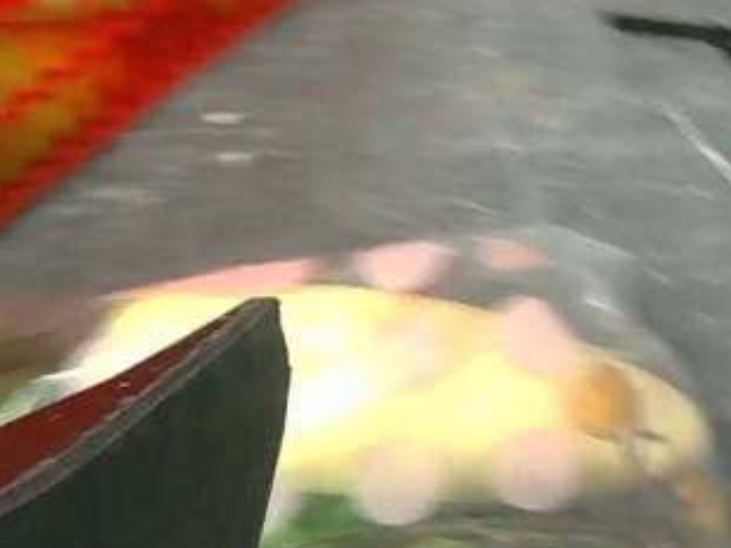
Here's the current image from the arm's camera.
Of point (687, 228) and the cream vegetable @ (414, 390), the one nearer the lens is the cream vegetable @ (414, 390).
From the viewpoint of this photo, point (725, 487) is 37.9 cm away.
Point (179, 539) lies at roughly 11.6 cm from the camera.
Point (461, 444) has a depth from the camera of 30.4 cm.
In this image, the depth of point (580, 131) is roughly 46.0 cm.
